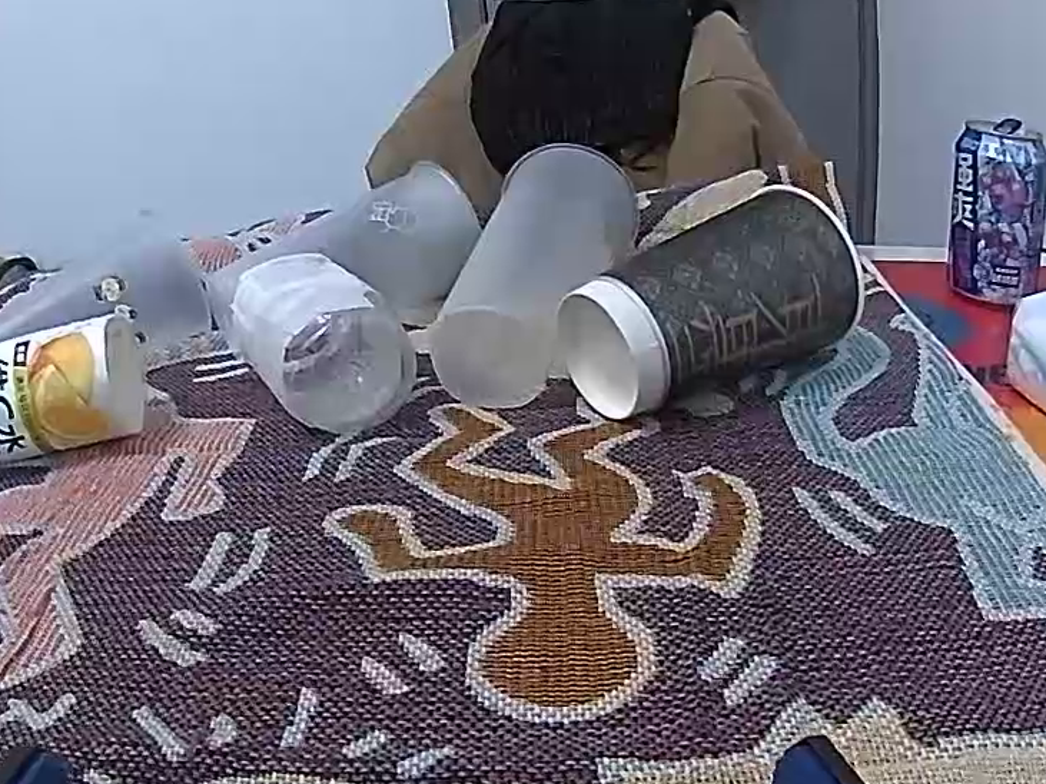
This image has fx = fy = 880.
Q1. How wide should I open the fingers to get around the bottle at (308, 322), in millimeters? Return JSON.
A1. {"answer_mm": 64}

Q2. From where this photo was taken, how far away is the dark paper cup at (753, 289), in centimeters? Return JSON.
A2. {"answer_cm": 37}

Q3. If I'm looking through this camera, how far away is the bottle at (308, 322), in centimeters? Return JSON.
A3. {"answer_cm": 38}

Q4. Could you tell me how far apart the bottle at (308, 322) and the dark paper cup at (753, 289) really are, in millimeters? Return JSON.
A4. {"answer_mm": 200}

